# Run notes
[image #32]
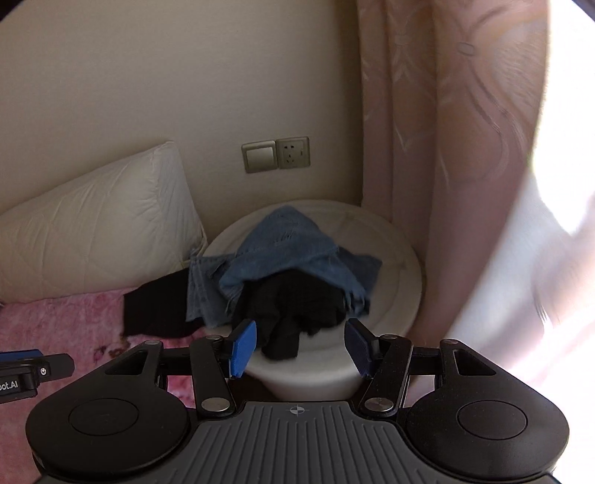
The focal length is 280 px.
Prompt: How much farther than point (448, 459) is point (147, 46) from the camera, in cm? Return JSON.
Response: {"estimate_cm": 37.6}

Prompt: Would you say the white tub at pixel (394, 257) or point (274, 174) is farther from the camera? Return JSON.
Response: {"estimate": "point (274, 174)"}

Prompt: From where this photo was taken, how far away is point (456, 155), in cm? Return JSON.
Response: {"estimate_cm": 30.3}

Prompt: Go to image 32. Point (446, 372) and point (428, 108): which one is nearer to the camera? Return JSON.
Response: {"estimate": "point (446, 372)"}

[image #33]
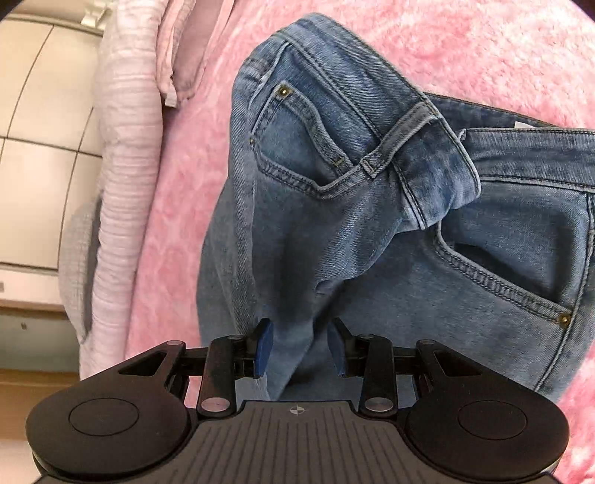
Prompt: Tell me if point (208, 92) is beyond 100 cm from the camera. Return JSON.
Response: {"estimate": false}

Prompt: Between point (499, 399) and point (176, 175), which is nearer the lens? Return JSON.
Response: {"estimate": "point (499, 399)"}

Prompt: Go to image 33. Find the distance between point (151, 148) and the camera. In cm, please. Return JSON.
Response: {"estimate_cm": 54.0}

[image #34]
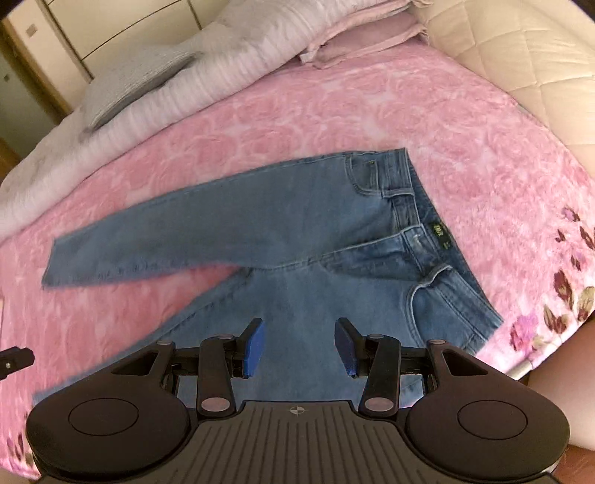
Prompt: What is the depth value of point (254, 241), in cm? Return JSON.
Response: {"estimate_cm": 43.6}

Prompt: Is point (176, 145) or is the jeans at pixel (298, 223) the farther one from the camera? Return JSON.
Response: {"estimate": "point (176, 145)"}

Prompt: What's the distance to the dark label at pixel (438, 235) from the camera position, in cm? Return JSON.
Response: {"estimate_cm": 37.3}

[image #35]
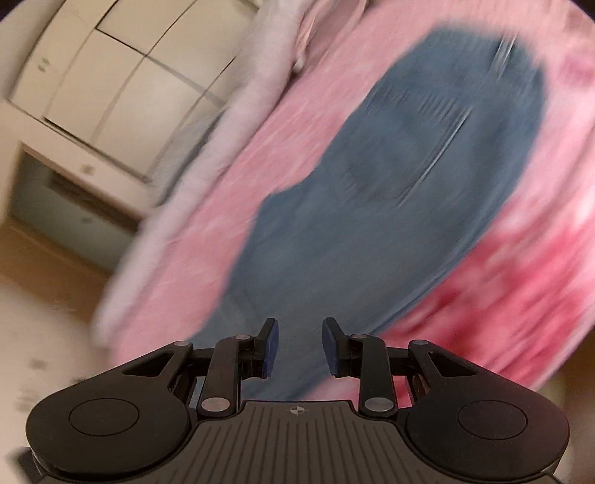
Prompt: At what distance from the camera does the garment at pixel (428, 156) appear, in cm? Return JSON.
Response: {"estimate_cm": 20.9}

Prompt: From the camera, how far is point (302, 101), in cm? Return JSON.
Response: {"estimate_cm": 64.3}

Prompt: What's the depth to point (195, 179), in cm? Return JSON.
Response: {"estimate_cm": 84.8}

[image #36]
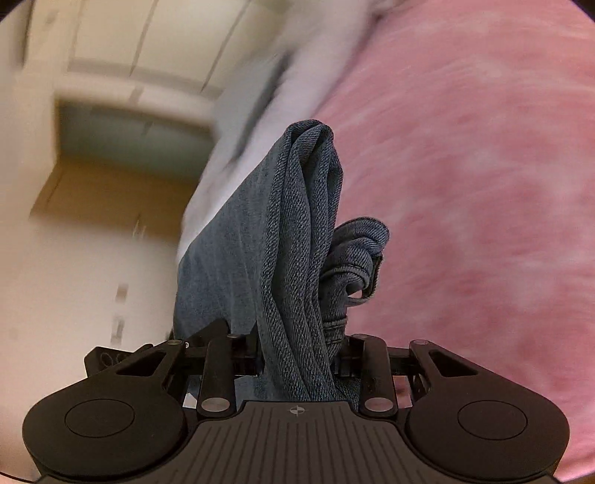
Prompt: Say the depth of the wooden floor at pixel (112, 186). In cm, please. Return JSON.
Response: {"estimate_cm": 234.0}

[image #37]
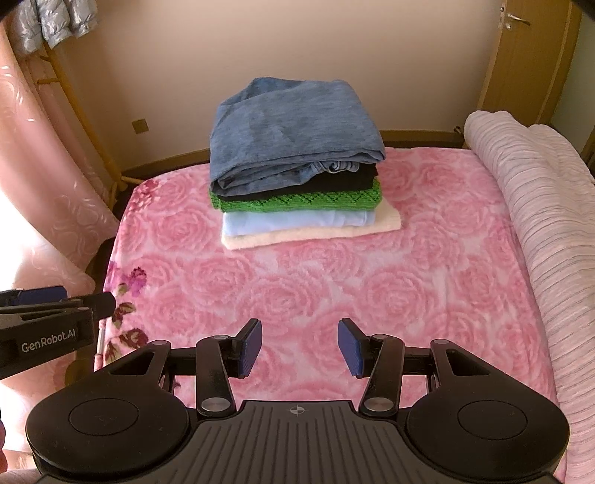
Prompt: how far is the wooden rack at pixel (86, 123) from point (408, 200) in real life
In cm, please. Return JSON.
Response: {"estimate_cm": 134.1}

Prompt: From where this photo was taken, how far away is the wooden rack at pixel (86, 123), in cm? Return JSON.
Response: {"estimate_cm": 87.7}

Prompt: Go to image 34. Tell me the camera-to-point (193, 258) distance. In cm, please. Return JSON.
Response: {"estimate_cm": 45.4}

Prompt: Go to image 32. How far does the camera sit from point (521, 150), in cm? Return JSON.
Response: {"estimate_cm": 22.2}

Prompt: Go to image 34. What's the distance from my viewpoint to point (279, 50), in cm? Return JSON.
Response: {"estimate_cm": 57.1}

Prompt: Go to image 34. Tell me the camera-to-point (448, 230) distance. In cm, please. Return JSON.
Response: {"estimate_cm": 37.1}

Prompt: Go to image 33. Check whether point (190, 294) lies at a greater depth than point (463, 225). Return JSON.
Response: {"estimate": true}

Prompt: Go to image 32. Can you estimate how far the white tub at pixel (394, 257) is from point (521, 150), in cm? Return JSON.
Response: {"estimate_cm": 36.1}

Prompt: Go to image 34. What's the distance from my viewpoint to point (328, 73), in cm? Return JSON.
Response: {"estimate_cm": 63.4}

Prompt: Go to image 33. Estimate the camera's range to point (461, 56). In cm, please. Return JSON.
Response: {"estimate_cm": 14.1}

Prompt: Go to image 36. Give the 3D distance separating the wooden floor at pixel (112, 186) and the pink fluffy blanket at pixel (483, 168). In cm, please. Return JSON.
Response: {"estimate_cm": 304.8}

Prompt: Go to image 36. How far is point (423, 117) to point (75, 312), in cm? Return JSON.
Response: {"estimate_cm": 248.6}

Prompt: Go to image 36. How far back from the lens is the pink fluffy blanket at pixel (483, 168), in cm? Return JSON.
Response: {"estimate_cm": 29.1}

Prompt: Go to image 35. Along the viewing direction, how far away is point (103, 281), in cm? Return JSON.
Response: {"estimate_cm": 222.5}

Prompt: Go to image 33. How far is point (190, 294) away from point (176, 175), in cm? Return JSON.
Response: {"estimate_cm": 23.2}

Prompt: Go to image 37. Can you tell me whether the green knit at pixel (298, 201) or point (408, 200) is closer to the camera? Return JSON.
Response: {"estimate": "green knit at pixel (298, 201)"}

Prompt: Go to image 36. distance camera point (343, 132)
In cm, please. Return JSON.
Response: {"estimate_cm": 57.1}

